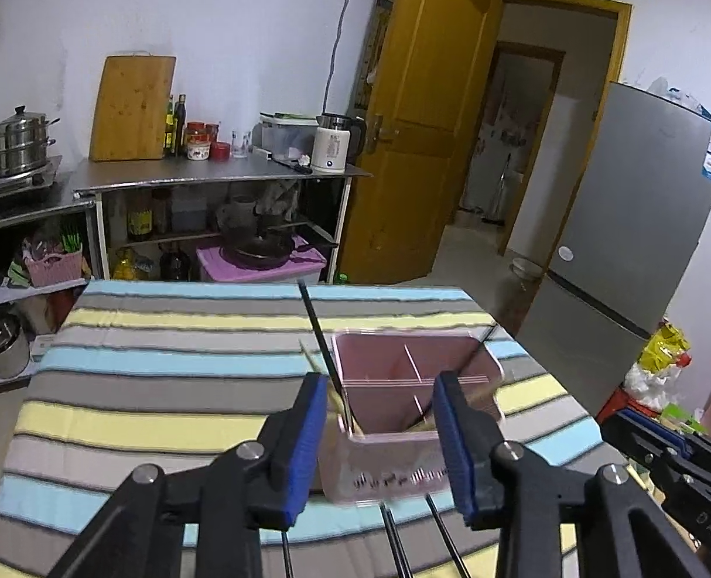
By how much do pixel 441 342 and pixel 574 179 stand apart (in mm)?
2860

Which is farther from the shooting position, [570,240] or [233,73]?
[233,73]

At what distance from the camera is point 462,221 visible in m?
3.645

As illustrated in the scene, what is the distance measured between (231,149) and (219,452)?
57.48 inches

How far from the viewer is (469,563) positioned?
0.250 metres

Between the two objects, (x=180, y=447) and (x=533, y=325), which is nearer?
(x=180, y=447)

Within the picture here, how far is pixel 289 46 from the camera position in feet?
4.590

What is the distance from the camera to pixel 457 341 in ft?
1.116

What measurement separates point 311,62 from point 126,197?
1.065m

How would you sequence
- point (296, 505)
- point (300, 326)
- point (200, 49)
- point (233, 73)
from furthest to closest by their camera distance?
1. point (233, 73)
2. point (200, 49)
3. point (300, 326)
4. point (296, 505)

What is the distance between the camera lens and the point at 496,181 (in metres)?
3.839

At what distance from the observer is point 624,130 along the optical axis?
0.864m

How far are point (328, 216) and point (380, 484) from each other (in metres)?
1.500

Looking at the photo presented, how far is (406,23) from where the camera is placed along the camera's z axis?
51.28 inches

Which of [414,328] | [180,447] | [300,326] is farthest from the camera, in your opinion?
[414,328]

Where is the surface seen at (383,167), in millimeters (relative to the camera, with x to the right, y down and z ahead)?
(134, -593, 1695)

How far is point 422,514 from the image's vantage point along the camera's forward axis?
0.974 feet

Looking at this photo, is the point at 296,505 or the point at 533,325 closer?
the point at 296,505

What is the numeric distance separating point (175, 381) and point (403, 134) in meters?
1.608

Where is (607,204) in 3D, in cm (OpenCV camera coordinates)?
(84.7, -28.8, 97.8)

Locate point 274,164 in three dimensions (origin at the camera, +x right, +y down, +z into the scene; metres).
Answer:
(-0.345, -0.521, 1.426)

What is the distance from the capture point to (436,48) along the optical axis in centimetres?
147.4

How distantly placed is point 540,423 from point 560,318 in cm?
92.5
